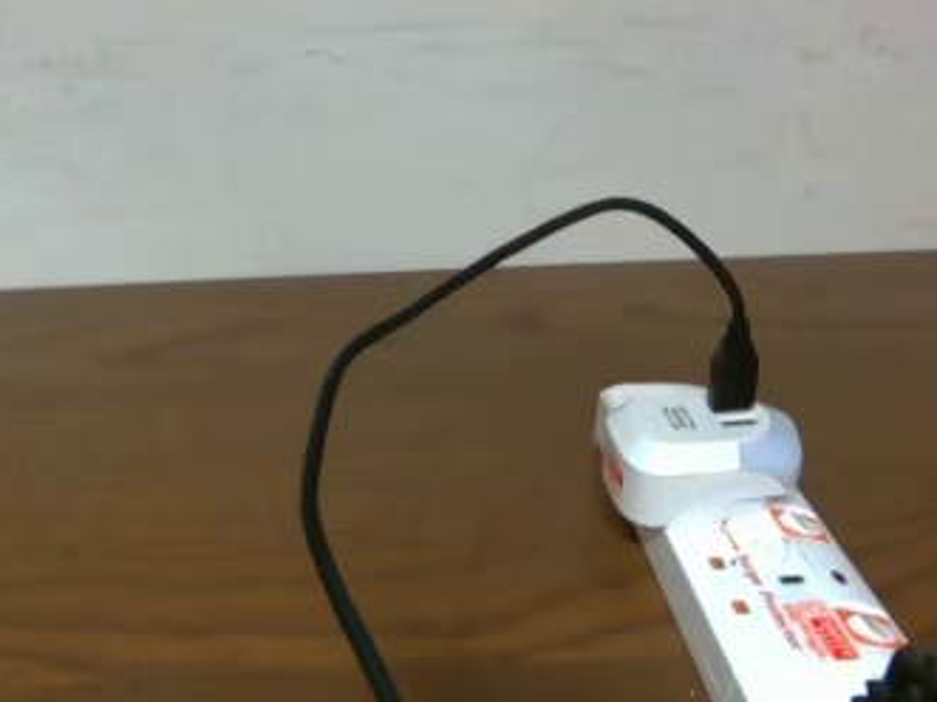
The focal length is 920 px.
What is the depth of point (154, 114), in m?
0.567
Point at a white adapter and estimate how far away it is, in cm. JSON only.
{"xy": [788, 629], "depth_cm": 29.7}
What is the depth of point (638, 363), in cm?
49.8
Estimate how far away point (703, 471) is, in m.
0.349
